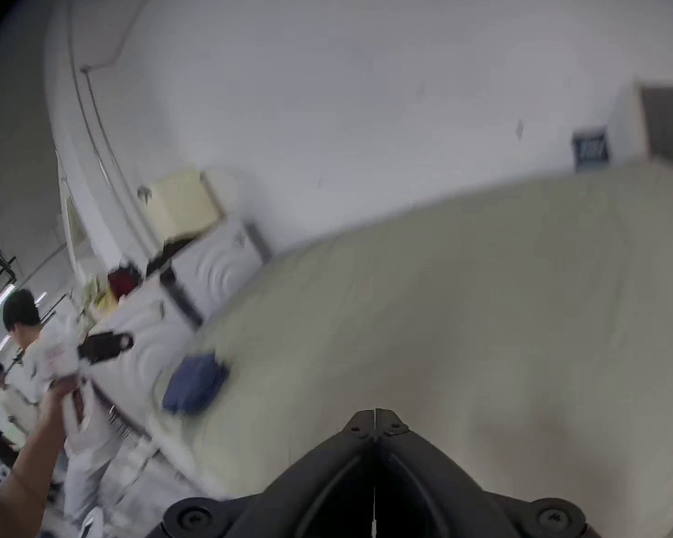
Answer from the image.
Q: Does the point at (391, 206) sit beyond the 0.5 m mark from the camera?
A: yep
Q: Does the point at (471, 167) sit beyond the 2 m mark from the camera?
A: nope
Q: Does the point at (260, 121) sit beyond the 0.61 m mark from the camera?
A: yep
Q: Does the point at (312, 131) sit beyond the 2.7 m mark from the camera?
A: nope
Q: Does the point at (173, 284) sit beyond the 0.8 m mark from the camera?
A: yep
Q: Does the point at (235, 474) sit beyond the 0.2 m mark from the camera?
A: yep
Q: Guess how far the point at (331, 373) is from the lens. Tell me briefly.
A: Approximately 0.43 m.
